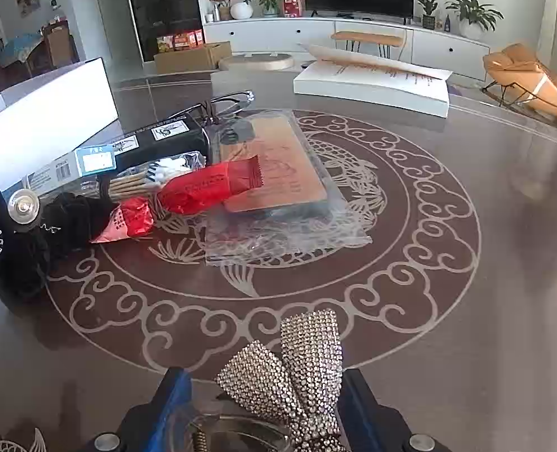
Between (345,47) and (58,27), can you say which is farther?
(58,27)

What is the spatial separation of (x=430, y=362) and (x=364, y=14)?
9.893 feet

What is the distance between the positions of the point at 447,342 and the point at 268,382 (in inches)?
3.95

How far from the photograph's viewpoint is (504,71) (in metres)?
1.440

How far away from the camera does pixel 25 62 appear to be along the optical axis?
3061 millimetres

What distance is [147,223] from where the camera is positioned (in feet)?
0.732

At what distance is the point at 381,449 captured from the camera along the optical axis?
66 mm

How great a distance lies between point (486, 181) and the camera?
10.88 inches

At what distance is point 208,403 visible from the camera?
0.123m

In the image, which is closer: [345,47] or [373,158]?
[373,158]

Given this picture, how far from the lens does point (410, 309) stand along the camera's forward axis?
6.91 inches

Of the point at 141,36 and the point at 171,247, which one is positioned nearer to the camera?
the point at 171,247

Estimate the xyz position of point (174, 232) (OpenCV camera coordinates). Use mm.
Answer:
(-73, 3, 236)

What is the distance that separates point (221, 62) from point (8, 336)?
2.993 meters

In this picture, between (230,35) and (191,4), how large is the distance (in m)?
0.566

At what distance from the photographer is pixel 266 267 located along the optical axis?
20.5 centimetres

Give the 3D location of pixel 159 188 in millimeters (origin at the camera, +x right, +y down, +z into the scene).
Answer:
(-82, -28, 228)

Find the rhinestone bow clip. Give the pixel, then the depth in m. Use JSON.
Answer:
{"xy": [301, 434], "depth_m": 0.105}
